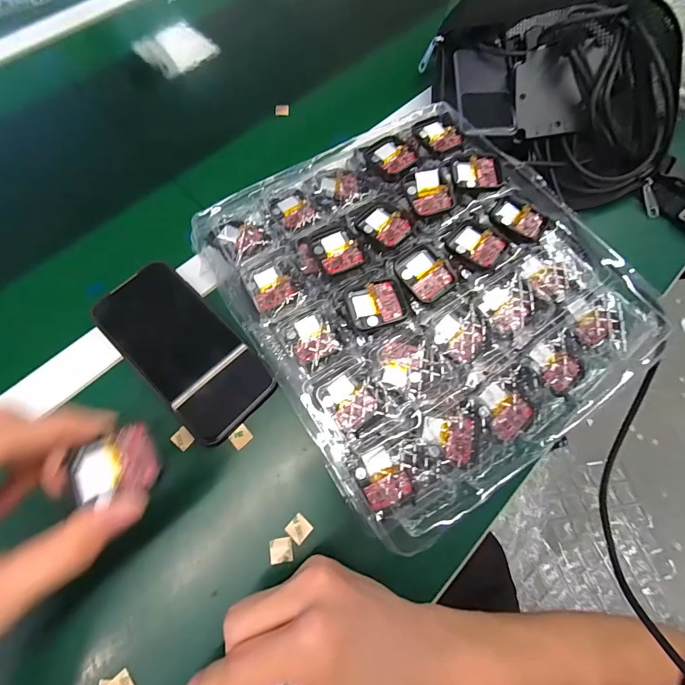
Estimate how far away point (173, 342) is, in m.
0.288
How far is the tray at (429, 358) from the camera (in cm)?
29.3
